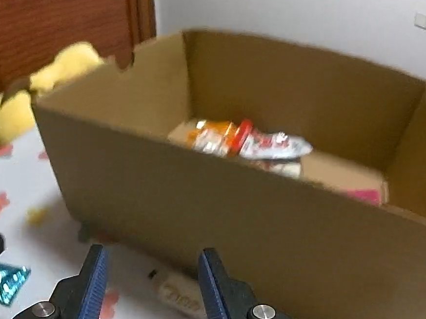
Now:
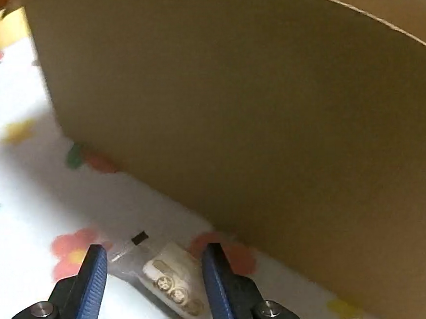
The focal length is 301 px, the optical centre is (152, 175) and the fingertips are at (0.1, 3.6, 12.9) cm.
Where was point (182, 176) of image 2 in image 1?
[171, 239]
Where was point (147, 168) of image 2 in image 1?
[142, 238]
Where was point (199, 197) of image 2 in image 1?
[186, 254]
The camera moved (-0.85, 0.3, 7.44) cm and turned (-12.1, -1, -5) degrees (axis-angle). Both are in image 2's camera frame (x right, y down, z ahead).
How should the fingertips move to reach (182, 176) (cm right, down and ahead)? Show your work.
Same point in image 1: (171, 239)
Lens distortion: small
With the camera's turn undone = (171, 239) rotated by (12.1, 1, 5) degrees = (173, 176)
Parallax in x = 173 - 182 = -9 px, too small to triangulate
Depth ~ 12.9 cm
Right of the camera = (x - centre x) * depth / focal length = (182 - 152) * 12.9 / 301 = 1.3 cm
Down from the camera = (y - centre y) * depth / focal length = (176 - 175) * 12.9 / 301 = 0.0 cm
From the fingertips = (right, down, depth) - fingertips = (1.3, 0.0, 12.9) - (0.1, 3.6, 12.9) = (1.2, -3.6, 0.0) cm
Would the fingertips close on that exact spot? no
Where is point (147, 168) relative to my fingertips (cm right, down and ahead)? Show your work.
Same point in image 1: (142, 238)
Lens distortion: small
With the camera's turn undone = (142, 238) rotated by (12.1, 1, 5) degrees = (145, 173)
Parallax in y = 173 - 168 = 5 px, too small to triangulate
Depth ~ 14.6 cm
Right of the camera = (x - centre x) * depth / focal length = (147 - 152) * 14.6 / 301 = -0.2 cm
Down from the camera = (y - centre y) * depth / focal length = (168 - 175) * 14.6 / 301 = -0.3 cm
From the fingertips = (right, down, depth) - fingertips = (-0.2, -0.3, 14.6) - (0.1, 3.6, 12.9) = (-0.3, -3.9, 1.7) cm
Would the fingertips close on that exact spot? no
